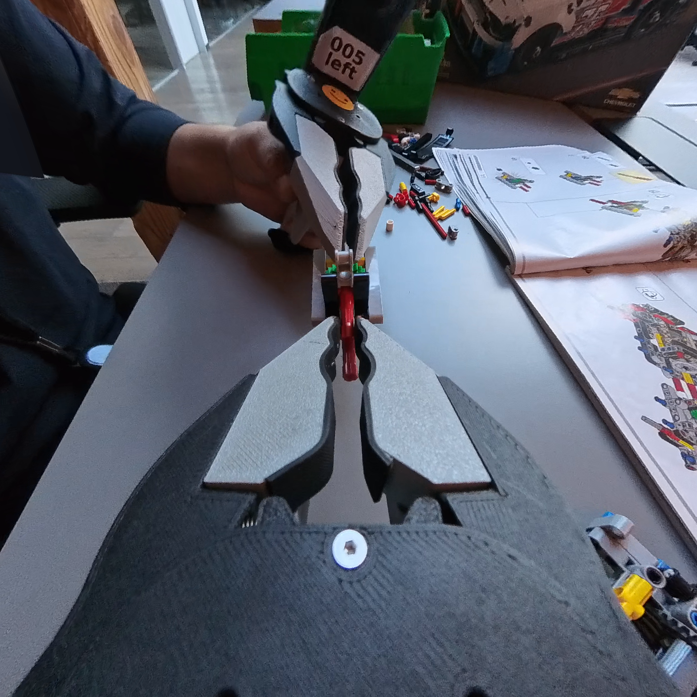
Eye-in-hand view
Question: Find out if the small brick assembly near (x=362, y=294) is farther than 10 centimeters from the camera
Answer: yes

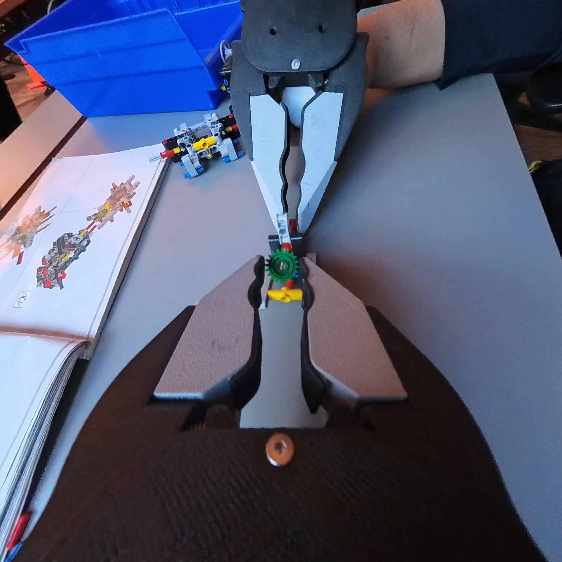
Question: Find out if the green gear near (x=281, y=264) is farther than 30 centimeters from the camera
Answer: no

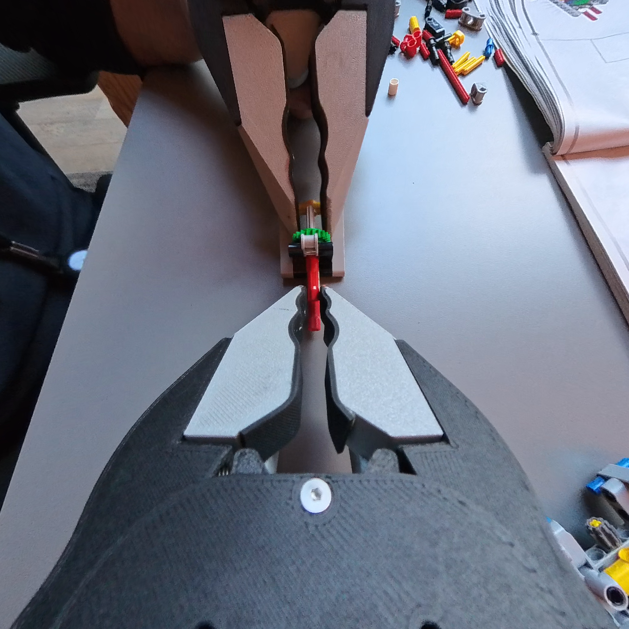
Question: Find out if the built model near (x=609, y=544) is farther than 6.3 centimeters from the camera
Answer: yes

